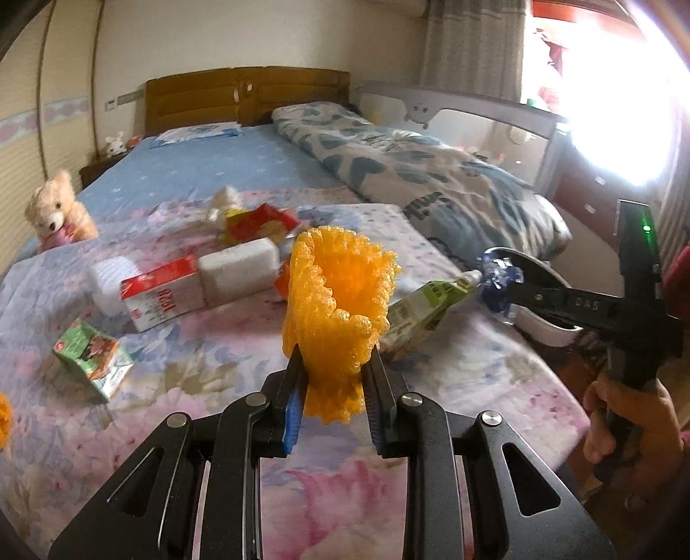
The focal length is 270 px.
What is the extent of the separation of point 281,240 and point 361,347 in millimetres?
234

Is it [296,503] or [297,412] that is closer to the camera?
[297,412]

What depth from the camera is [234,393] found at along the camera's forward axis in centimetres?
18.6

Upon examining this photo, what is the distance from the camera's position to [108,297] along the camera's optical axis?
19.7 cm

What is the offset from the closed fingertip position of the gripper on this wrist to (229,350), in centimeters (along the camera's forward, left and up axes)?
(8.8, 9.0, -2.5)

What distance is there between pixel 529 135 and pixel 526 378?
3.352 ft

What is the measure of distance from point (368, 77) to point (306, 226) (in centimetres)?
245.6

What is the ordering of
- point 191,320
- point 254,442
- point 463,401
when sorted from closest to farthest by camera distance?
1. point 254,442
2. point 463,401
3. point 191,320

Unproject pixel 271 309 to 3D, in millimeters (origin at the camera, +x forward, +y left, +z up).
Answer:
(264, 61, -27)

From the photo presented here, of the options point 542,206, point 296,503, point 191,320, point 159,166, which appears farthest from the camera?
point 159,166

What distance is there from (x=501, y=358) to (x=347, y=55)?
8.578 feet

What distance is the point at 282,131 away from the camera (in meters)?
1.503

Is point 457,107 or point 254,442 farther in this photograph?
point 457,107

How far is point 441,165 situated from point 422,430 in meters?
0.846

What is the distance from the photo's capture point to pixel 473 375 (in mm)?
213

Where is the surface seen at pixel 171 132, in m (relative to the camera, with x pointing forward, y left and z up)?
(1.502, 1.211, 1.135)

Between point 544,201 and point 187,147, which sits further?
point 187,147

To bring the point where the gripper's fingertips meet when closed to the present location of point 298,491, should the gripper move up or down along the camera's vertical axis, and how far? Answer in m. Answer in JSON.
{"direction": "down", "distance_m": 0.100}

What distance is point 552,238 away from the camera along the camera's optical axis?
0.535m

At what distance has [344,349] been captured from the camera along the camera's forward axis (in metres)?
0.086

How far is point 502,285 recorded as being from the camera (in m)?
0.215

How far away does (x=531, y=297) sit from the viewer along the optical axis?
18.5 cm

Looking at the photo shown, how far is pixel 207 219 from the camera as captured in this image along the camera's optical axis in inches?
14.15

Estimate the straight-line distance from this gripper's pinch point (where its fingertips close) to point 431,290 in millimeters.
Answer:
117

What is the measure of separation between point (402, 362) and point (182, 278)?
21.7 centimetres

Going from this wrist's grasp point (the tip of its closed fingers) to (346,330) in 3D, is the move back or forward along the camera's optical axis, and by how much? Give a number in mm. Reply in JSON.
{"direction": "back", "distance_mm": 48}

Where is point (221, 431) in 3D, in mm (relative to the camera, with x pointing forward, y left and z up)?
(61, 31, -41)
